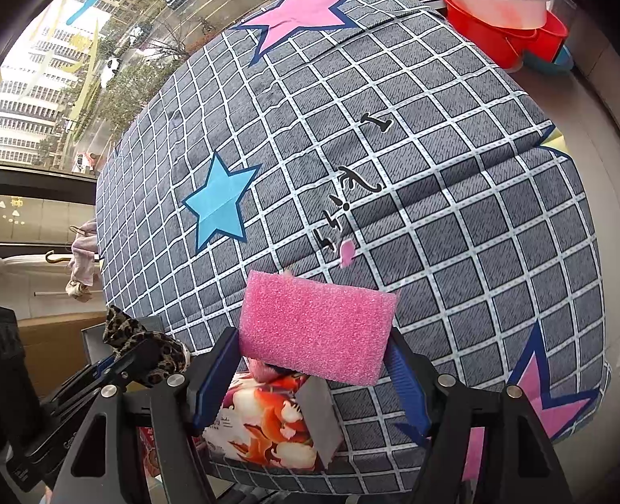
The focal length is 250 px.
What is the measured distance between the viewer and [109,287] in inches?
16.73

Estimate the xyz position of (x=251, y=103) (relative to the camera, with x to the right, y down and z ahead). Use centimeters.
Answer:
(-7.4, -19.1, 27.1)

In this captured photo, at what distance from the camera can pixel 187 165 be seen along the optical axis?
0.314 metres

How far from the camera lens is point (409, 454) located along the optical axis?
171 millimetres

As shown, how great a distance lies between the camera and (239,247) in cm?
26.9

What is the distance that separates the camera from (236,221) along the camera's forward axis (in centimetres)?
27.4

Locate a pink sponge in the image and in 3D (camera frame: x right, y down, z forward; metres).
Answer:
(317,326), at (0.003, 0.032, 0.102)

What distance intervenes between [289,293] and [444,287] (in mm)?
143

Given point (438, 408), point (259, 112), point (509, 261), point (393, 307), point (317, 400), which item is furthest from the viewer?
point (259, 112)

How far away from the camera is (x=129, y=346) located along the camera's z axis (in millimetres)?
138

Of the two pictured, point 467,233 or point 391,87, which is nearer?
point 467,233

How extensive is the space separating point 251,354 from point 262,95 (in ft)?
0.968

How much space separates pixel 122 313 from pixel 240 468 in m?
0.292

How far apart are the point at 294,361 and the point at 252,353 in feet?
0.068

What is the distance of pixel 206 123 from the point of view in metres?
0.306

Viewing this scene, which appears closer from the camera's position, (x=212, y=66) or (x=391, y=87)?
(x=391, y=87)

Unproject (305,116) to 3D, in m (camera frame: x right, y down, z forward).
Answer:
(-0.005, -0.146, 0.240)

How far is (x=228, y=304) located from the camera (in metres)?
0.271
